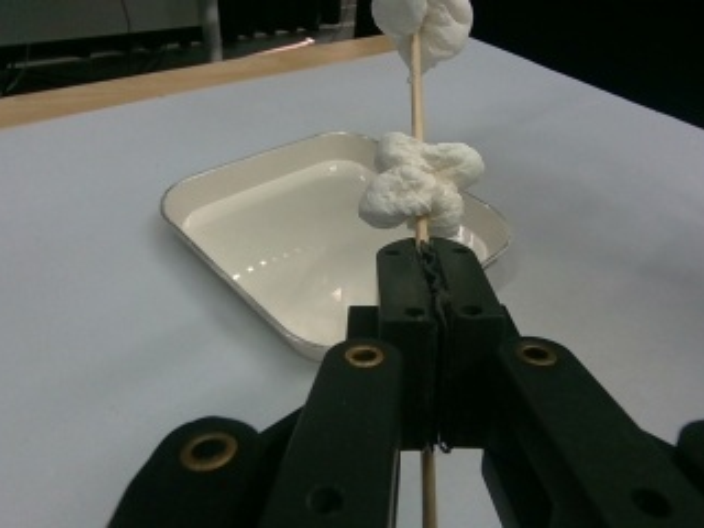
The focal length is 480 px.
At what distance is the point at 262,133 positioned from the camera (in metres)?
0.36

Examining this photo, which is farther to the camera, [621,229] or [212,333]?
[621,229]

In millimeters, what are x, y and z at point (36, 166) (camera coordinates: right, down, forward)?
(-195, -60, 303)

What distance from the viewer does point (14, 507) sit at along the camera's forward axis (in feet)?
0.52

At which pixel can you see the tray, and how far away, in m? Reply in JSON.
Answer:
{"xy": [229, 188], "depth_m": 0.290}

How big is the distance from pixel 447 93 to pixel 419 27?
33.2 centimetres

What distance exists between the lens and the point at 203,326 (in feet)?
0.72

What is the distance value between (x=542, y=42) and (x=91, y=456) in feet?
2.98

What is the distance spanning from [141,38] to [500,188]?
1.99 metres

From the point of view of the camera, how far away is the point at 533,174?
351mm

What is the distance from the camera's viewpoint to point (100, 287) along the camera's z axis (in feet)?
0.76

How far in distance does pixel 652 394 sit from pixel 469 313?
7.23 inches

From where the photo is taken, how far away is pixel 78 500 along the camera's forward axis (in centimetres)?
16.1

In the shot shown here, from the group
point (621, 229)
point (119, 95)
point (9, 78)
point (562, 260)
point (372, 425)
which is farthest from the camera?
point (9, 78)

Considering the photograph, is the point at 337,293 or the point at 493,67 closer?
the point at 337,293

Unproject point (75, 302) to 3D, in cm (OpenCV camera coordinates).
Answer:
(-12.6, 1.8, 22.5)

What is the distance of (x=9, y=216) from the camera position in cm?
26.5

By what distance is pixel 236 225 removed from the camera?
0.895ft
